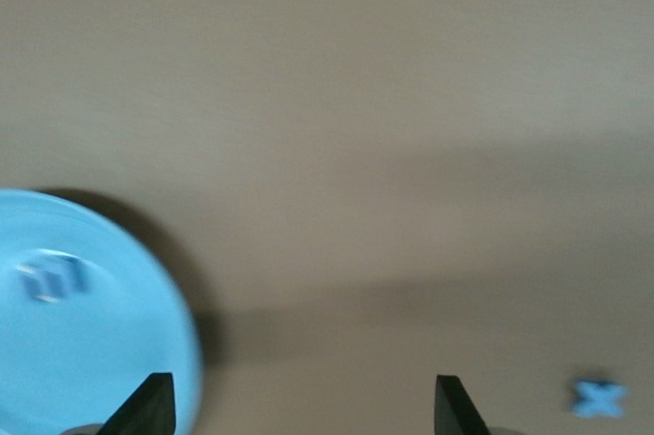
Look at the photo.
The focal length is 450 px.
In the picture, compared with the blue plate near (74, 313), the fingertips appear lower.
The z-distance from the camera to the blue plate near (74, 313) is 28 cm.
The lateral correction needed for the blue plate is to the left.
